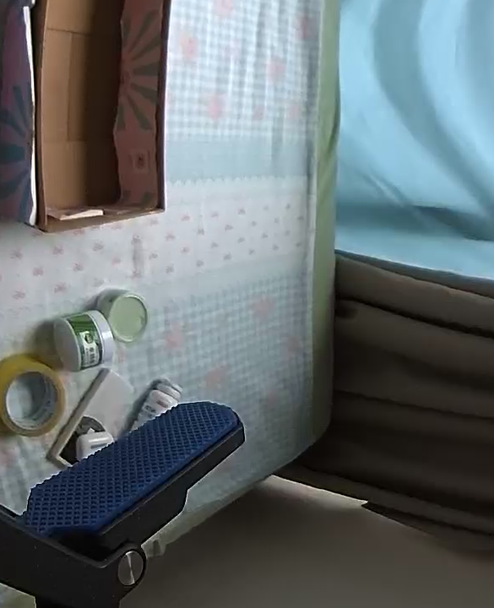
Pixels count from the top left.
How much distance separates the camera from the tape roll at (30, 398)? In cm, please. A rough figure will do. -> 48
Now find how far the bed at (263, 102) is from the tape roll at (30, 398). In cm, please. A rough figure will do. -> 48
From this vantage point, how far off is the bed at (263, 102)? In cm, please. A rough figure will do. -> 67
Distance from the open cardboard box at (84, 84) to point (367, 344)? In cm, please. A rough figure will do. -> 62
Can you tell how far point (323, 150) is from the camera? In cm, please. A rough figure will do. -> 79
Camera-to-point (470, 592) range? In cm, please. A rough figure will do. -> 71
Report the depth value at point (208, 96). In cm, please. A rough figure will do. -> 59
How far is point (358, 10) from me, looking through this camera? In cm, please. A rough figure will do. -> 84
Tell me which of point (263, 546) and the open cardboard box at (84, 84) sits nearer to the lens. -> open cardboard box at (84, 84)
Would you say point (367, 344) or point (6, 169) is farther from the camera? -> point (367, 344)
